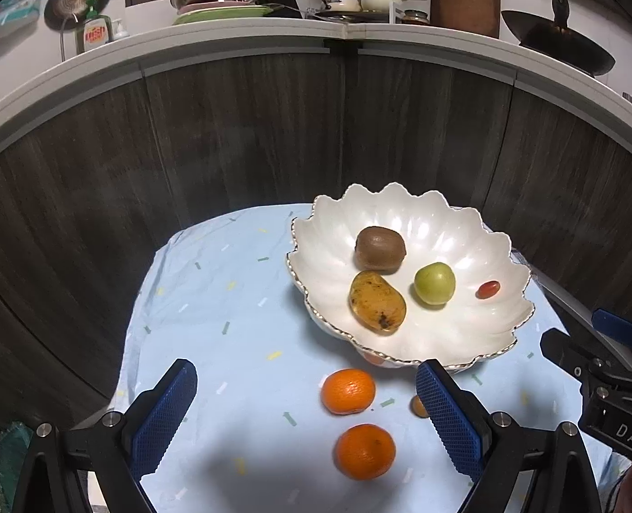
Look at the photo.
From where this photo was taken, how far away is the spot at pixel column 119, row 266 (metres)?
That's 0.420 metres.
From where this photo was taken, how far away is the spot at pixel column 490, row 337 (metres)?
That's 0.232 metres.
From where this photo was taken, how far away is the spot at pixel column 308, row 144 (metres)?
That's 0.607 metres.
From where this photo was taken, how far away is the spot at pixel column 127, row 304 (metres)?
That's 0.463 metres.
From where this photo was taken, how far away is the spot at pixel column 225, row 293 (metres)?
That's 0.316 metres.
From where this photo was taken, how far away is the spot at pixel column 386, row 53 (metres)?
That's 0.450 metres.
